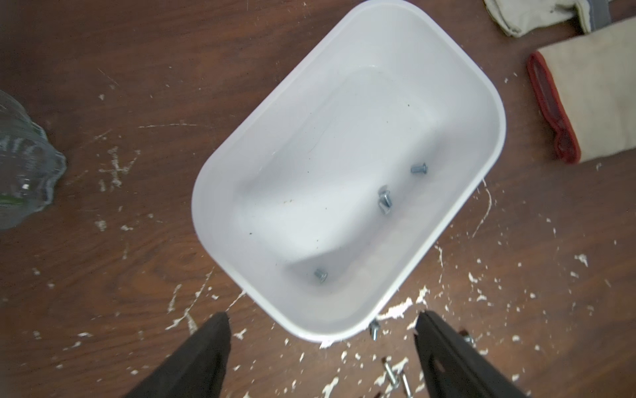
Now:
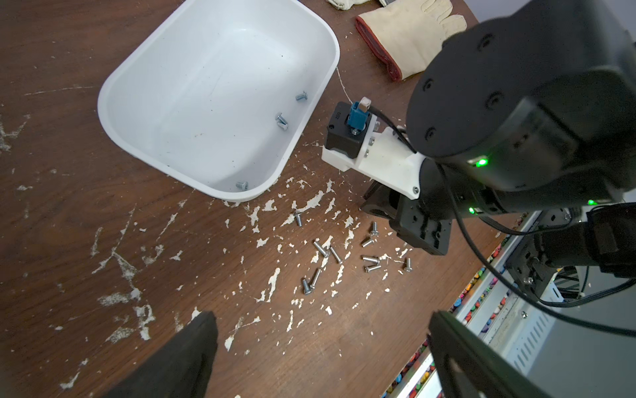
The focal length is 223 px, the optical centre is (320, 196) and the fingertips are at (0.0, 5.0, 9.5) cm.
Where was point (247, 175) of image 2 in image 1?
[329, 263]
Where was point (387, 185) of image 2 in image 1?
out of view
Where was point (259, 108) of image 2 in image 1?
[362, 175]
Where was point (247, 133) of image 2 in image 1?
[340, 206]
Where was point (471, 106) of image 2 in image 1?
out of view
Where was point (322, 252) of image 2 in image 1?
[390, 375]
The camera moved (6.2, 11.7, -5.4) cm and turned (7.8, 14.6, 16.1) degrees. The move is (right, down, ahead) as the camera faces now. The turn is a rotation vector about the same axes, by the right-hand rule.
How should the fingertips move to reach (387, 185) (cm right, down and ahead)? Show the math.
Match in image 1: out of view, so can't triangulate
Estimated depth ~ 17.9 cm
Right of the camera = (x - centre x) * depth / focal length = (387 - 320) * 17.9 / 223 = 5.4 cm
Down from the camera = (y - centre y) * depth / focal length = (185 - 196) * 17.9 / 223 = -0.9 cm
From the fingertips = (right, down, depth) - fingertips = (5.4, -0.9, 17.9) - (0.0, 5.0, 9.5) = (5.4, -5.9, 8.4) cm
Between the fingers? no
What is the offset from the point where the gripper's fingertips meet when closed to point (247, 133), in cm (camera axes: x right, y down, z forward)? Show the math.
Match in image 1: (340, 206)
Lens distortion: small
With the camera's turn undone = (340, 206) rotated by (-7.8, -14.6, -16.1) degrees = (290, 239)
Shift in y = 239 - 133 = 106 px
Pixels from centre = 239 - 196 = 43 px
Depth = (focal length * move down - pixels from centre * move ahead) / shift = (223 * 11.7 - 43 * (-5.4)) / 106 = (2609.1 - (-232.2)) / 106 = 2841.3 / 106 = 26.8 cm
Right of the camera ~ -8.8 cm
Down from the camera ~ -7.1 cm
From the fingertips = (right, down, depth) - fingertips = (-8.8, -7.1, 26.8) - (0.0, 5.0, 9.5) = (-8.8, -12.1, 17.3) cm
Between the fingers? no
